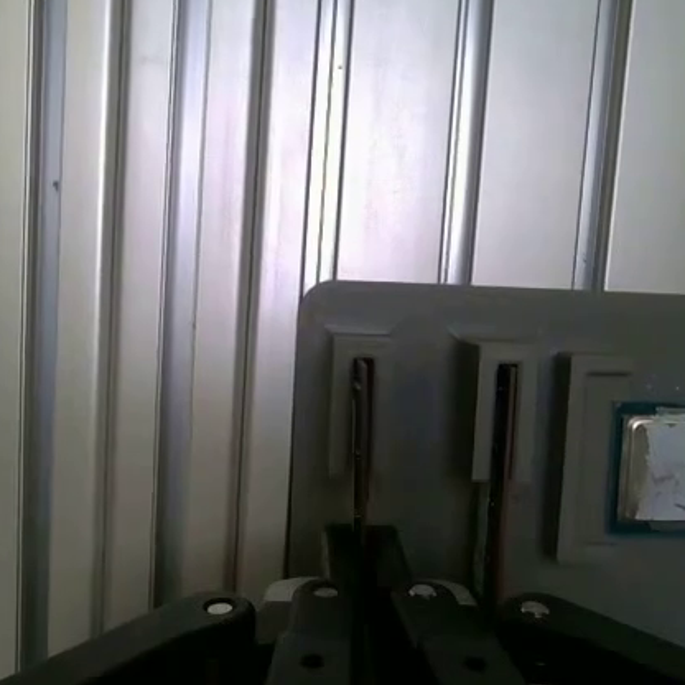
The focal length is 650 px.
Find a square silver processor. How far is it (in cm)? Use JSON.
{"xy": [679, 458], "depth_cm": 17.2}
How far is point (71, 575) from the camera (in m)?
0.19
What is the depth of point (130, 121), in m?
0.18
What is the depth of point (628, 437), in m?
0.17
